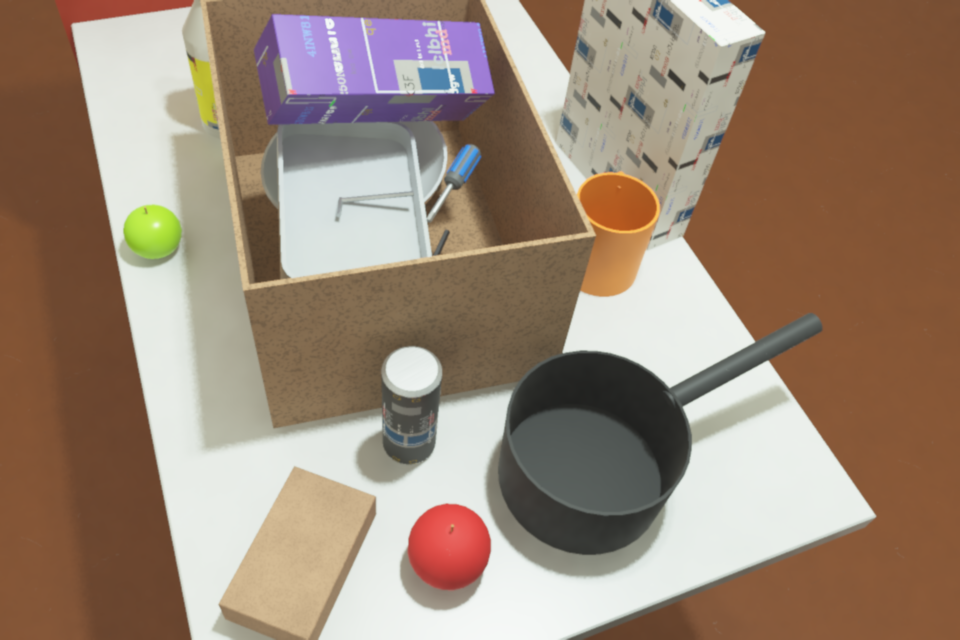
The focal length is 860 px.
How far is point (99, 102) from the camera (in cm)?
111.4
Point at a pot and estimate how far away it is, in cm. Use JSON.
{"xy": [608, 441], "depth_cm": 87.1}
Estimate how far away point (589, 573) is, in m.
0.790
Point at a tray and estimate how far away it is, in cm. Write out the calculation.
Position in the image: (348, 172)
Edges: (278, 202), (420, 181)
Size in the image = √((420 − 278)² + (202 − 181)²) = 144 px
Real size ≈ 14.1 cm
Depth = focal length × real size / size in the image = 860 × 14.1 / 144 = 84.2 cm
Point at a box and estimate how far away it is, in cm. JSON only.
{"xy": [656, 95], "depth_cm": 91.8}
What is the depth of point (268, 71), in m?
0.800
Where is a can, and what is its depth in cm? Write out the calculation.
Position in the image: (410, 404)
Edges: (382, 405), (438, 405)
Size in the image = 438 − 382 = 56 px
Real size ≈ 5.0 cm
Depth = focal length × real size / size in the image = 860 × 5.0 / 56 = 76.8 cm
